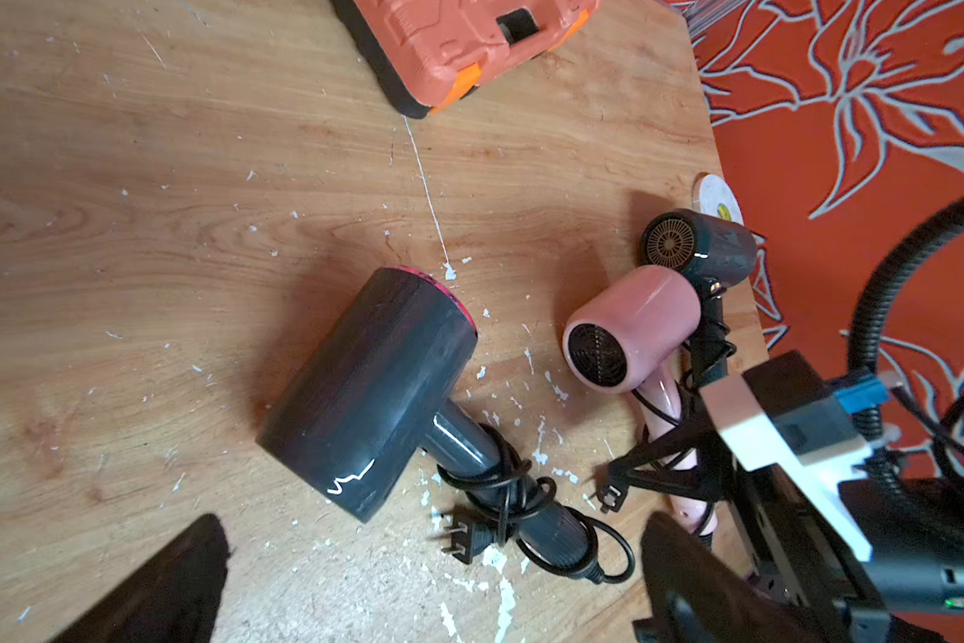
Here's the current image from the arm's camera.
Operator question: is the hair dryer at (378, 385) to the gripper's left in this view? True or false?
true
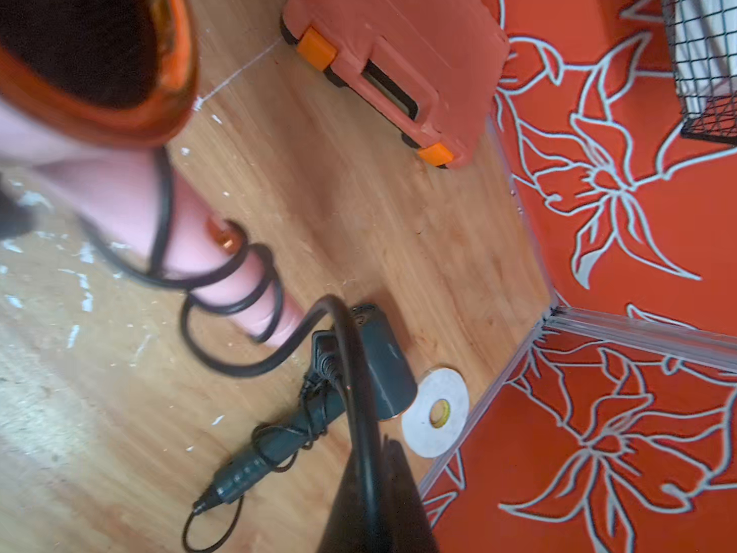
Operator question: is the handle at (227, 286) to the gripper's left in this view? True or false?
true
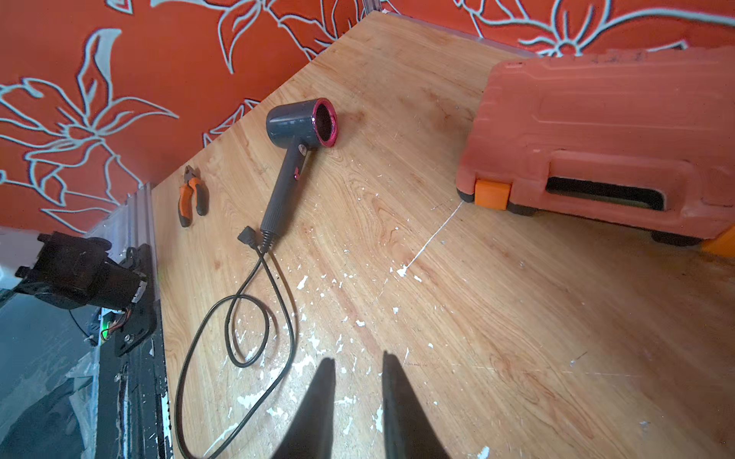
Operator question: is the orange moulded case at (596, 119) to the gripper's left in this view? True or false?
false
